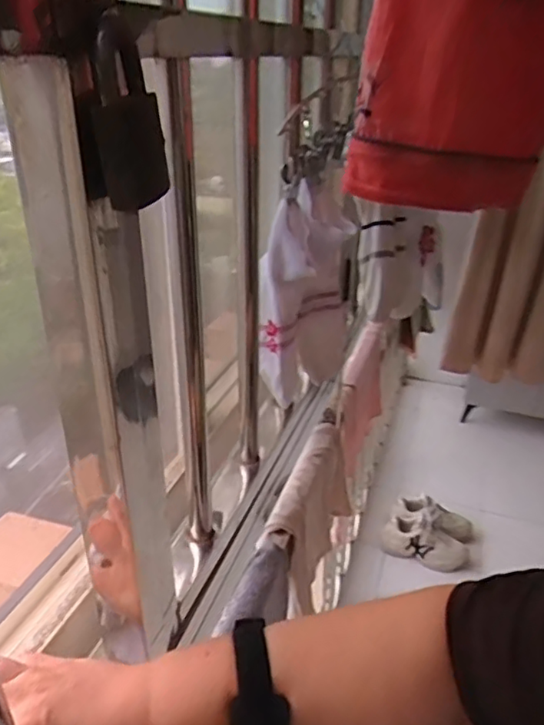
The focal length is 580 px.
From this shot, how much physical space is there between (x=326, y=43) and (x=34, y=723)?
666 millimetres

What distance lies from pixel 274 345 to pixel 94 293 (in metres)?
0.352

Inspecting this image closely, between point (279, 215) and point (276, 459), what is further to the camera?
point (276, 459)

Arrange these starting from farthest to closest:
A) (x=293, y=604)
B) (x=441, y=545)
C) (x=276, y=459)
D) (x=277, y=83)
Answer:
(x=441, y=545) > (x=293, y=604) > (x=276, y=459) > (x=277, y=83)

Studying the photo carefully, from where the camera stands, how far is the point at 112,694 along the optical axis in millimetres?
353

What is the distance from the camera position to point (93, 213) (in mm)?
269

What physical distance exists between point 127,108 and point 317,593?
1399 millimetres

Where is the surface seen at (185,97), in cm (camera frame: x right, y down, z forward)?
(-5.4, -16.7, 36.7)

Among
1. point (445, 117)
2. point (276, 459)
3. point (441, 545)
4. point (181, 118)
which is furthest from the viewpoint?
point (441, 545)

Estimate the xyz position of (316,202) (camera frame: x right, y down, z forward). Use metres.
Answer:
(0.047, -0.170, 0.616)

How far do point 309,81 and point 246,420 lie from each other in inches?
16.11

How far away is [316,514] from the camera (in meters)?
1.004

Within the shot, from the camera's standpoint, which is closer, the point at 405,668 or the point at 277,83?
the point at 405,668

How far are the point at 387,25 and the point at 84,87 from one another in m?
0.180

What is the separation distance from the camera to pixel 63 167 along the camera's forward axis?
10.34 inches

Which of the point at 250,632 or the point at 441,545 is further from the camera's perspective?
the point at 441,545

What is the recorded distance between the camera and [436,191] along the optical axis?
1.154 feet

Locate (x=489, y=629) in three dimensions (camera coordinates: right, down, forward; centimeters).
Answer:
(12.1, 14.8, 32.3)

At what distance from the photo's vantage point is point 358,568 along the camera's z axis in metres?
1.882

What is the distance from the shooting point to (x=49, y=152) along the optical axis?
26.1 centimetres

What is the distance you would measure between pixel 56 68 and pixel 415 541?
1847mm

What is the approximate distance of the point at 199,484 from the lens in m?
0.514

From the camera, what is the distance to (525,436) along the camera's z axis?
2477 millimetres
